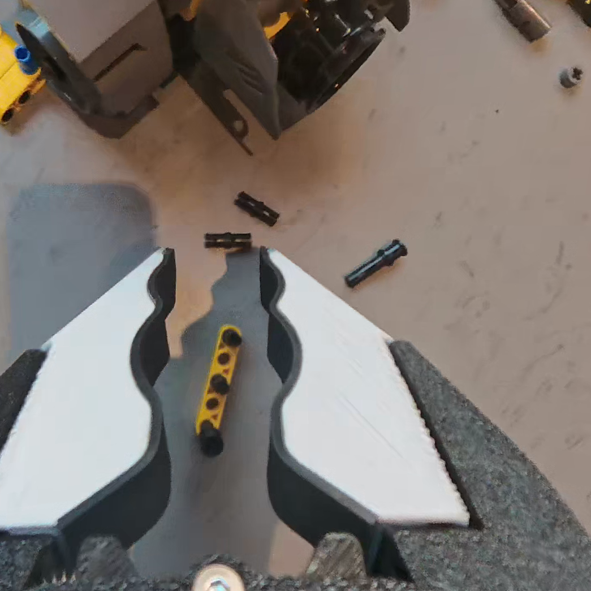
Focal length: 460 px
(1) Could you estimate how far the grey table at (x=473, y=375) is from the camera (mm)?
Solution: The grey table at (x=473, y=375) sits about 191 millimeters away.
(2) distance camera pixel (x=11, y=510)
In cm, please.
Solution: I'd say 5.8 centimeters.
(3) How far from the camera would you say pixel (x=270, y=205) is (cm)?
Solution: Approximately 16.7 centimeters.
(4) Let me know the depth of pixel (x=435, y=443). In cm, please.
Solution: Close to 7.9 centimeters.
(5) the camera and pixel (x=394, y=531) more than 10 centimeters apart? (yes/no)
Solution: no
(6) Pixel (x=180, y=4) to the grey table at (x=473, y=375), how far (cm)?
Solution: Around 16.2 centimeters.
